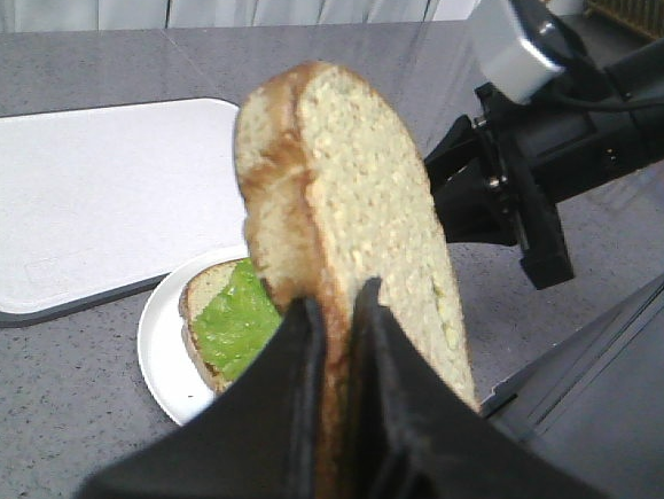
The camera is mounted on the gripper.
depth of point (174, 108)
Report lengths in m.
about 0.623 m
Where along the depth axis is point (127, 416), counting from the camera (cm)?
about 37.1 cm
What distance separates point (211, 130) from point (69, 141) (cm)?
about 14.1 cm
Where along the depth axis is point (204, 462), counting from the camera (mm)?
about 63 mm
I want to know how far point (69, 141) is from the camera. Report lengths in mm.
about 537 mm
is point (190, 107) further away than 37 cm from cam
yes
